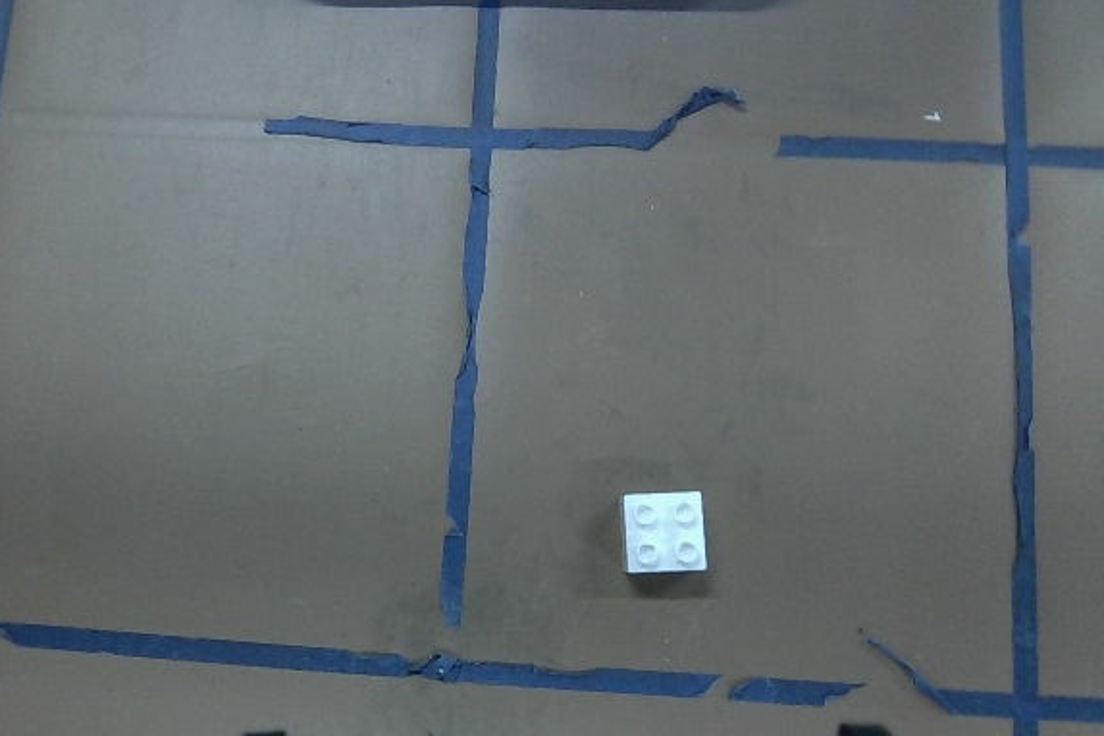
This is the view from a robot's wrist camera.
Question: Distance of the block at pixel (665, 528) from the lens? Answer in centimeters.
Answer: 36.4 cm.

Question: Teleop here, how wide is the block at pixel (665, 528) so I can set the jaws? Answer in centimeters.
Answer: 3.3 cm.

